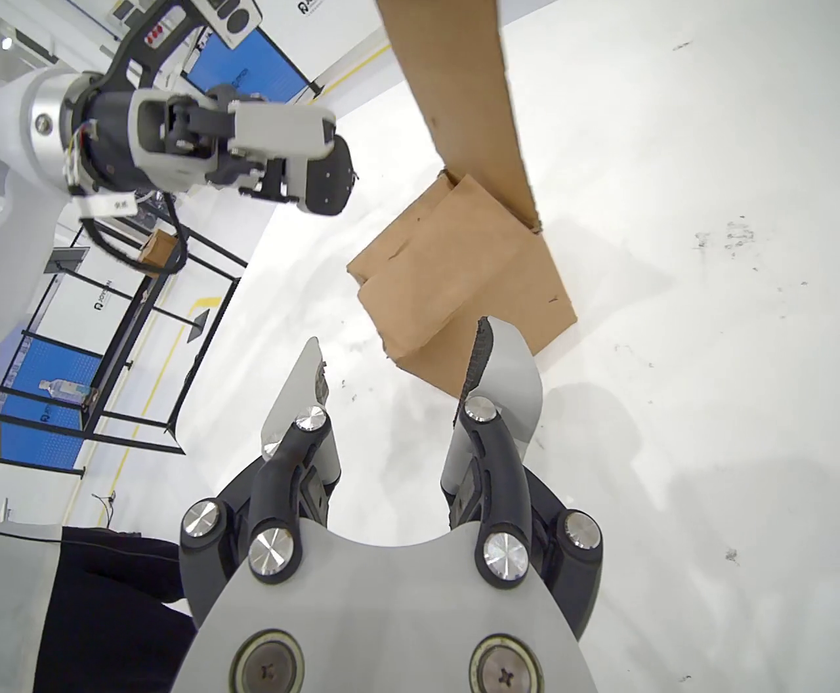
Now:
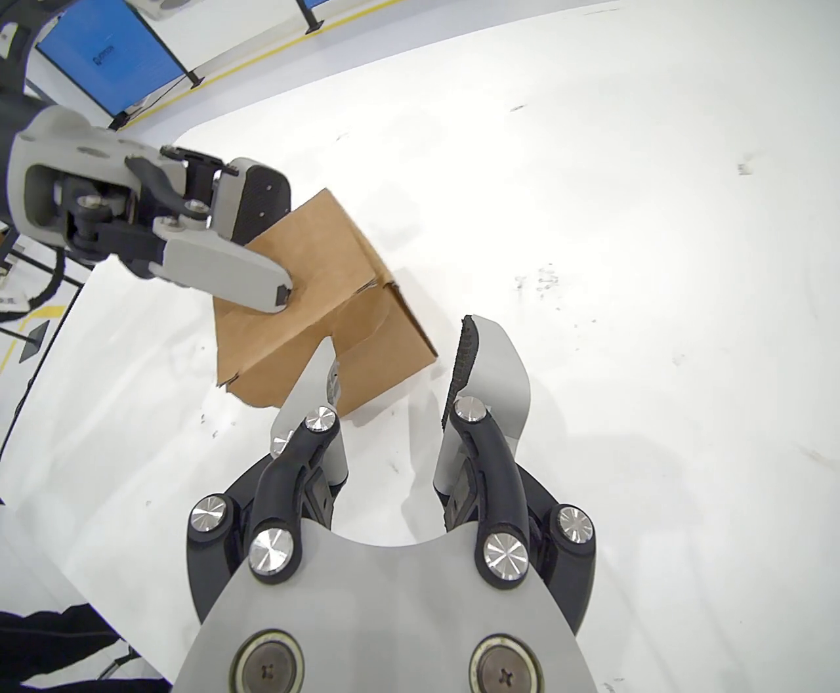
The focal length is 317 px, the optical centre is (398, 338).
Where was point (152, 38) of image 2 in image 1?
[278, 55]
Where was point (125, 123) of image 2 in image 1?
hidden
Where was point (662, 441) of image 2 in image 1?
out of view
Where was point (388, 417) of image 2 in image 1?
hidden
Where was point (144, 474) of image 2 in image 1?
hidden
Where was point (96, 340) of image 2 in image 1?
[256, 316]
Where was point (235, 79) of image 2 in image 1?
[350, 82]
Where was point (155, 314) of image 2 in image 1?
[302, 292]
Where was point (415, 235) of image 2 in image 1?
[556, 198]
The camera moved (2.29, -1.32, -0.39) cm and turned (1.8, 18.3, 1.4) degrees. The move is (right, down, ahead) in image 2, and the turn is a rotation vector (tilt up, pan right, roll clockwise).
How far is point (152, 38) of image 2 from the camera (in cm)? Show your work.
Match in image 1: (278, 55)
Lens distortion: too large to triangulate
Depth by eye ≈ 219.5 cm
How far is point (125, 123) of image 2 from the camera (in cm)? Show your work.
Match in image 1: hidden, so can't triangulate
Depth by eye ≈ 274.4 cm
